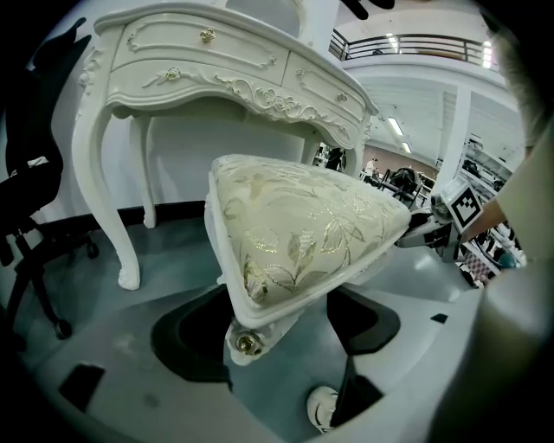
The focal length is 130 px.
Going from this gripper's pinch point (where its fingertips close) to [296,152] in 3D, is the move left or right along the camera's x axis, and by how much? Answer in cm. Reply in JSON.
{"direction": "right", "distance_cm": 10.7}

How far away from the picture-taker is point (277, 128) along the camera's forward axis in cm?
60.9

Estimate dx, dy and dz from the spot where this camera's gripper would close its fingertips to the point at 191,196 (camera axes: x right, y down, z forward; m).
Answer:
(-0.502, -0.195, 0.539)

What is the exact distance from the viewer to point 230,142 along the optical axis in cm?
59.6

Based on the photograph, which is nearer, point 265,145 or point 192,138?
point 192,138

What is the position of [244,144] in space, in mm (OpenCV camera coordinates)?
(-191, -422, 640)

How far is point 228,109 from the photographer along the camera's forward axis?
1.498 feet

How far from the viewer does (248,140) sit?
0.635 m

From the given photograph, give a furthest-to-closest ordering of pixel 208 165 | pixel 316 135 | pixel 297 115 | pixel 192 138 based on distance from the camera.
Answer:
pixel 316 135
pixel 208 165
pixel 192 138
pixel 297 115

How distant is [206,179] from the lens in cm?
64.3

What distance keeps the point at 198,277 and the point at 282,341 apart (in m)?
0.358

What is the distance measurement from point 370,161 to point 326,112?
6539 mm

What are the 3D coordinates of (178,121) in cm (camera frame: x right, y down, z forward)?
(-45.6, -45.6, 41.5)

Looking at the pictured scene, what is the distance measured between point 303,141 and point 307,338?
102.0 cm

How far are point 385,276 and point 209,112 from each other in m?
1.186

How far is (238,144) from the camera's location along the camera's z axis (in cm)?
62.5

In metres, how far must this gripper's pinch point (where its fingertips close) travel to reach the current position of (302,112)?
0.414

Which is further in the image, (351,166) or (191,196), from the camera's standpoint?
(191,196)

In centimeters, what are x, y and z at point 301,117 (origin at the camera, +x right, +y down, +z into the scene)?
(6.3, -29.8, 31.0)

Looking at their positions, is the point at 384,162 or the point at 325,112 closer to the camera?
the point at 325,112

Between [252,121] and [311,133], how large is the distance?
0.356 m

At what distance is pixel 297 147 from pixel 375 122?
5222mm

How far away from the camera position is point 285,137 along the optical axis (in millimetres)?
720

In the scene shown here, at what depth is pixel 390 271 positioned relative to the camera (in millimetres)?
609

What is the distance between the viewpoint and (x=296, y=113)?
0.298 meters

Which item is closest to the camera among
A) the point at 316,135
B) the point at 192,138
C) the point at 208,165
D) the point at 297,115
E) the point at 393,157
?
the point at 297,115
